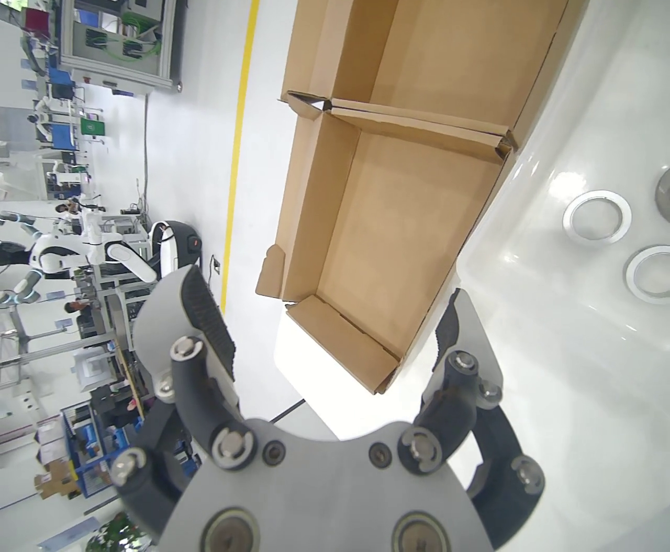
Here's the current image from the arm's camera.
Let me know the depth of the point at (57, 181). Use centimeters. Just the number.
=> 475.8
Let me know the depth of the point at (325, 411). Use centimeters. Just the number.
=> 51.9
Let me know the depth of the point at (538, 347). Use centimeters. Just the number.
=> 25.4
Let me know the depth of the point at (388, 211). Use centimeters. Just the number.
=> 34.7
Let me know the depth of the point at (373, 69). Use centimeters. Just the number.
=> 31.8
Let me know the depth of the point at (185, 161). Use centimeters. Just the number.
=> 238.9
